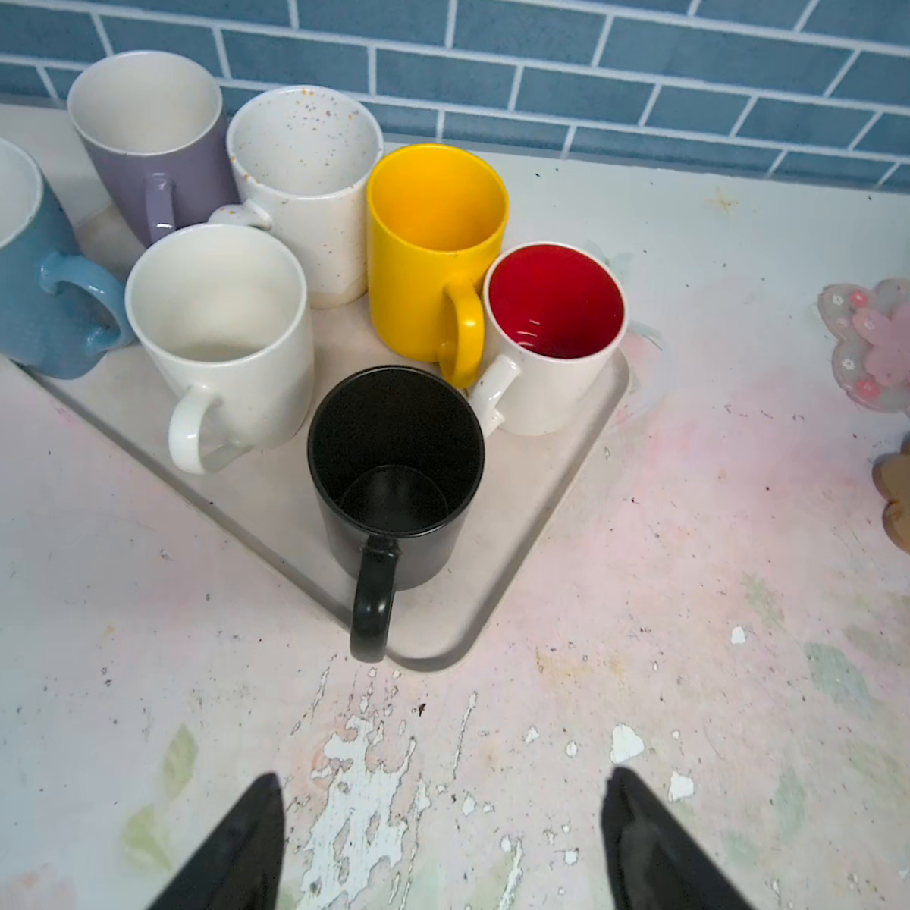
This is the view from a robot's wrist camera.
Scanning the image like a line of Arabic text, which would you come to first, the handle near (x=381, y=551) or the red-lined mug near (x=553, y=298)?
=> the red-lined mug
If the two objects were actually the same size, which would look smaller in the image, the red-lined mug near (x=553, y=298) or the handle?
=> the red-lined mug
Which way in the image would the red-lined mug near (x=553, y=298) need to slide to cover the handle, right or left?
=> left
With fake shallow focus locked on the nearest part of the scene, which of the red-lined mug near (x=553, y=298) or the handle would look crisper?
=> the handle
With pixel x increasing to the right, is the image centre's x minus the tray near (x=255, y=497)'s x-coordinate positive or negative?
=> positive
